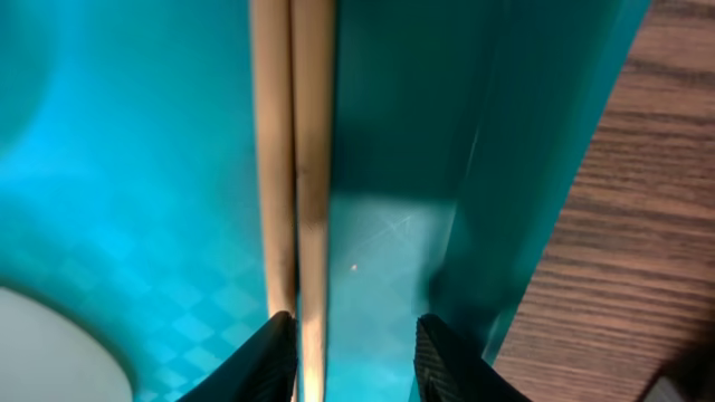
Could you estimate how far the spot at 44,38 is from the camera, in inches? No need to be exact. Roughly 3 in.
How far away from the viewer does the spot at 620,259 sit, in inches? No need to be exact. 3 in from the camera.
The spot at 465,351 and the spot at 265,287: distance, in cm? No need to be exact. They're about 6 cm apart.
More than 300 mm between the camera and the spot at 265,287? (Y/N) N.
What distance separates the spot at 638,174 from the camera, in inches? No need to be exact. The camera is 3 in from the spot at 638,174.
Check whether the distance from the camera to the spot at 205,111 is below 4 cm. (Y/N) N.
